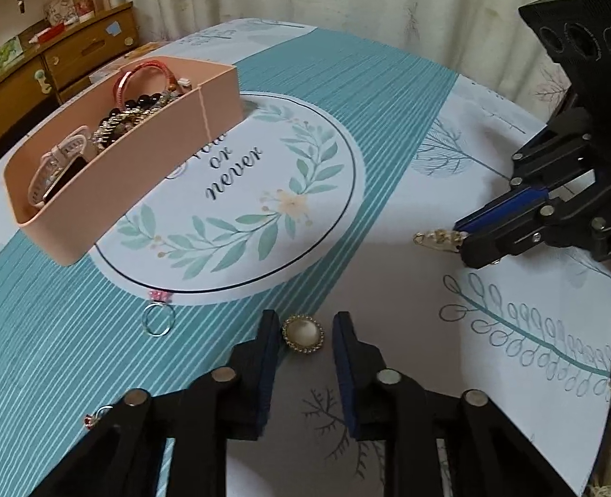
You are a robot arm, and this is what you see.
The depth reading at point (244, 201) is 17 centimeters.
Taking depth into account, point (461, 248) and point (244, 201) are 12 centimeters apart.
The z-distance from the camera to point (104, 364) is 11 centimeters.
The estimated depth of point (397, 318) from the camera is 13 centimeters.
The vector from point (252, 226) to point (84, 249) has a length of 11 centimeters.
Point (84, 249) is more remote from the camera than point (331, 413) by 3 centimeters.
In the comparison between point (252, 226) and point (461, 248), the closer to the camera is point (461, 248).
